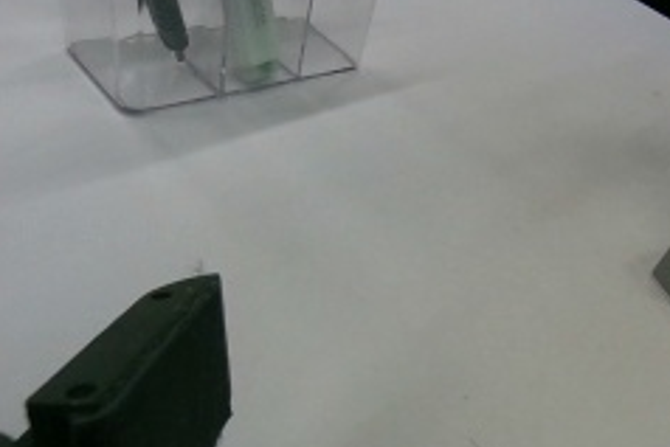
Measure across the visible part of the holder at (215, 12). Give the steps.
True size: about 13.2 cm
Edges: (66, 19), (370, 19)
Size in the image = 370 - 66 = 304 px
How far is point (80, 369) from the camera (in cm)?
6.7
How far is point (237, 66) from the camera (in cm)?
26.3
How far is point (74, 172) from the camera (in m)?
0.214
